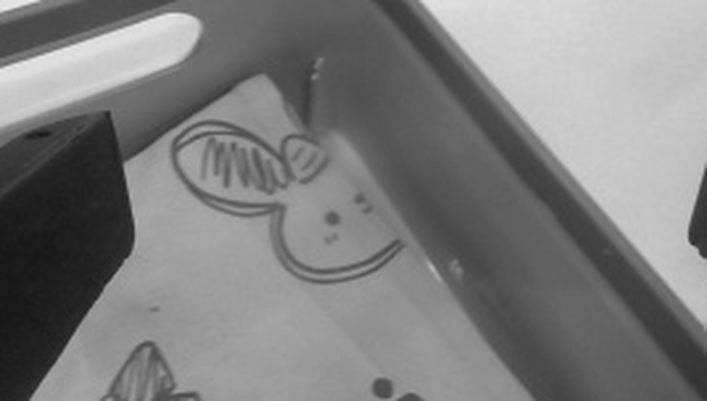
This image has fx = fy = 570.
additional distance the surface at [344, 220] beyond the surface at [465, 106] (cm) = 3.6
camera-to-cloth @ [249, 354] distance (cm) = 17.4
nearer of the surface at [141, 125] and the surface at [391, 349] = surface at [391, 349]
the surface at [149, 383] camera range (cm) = 16.7
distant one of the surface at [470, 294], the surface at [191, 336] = surface at [470, 294]
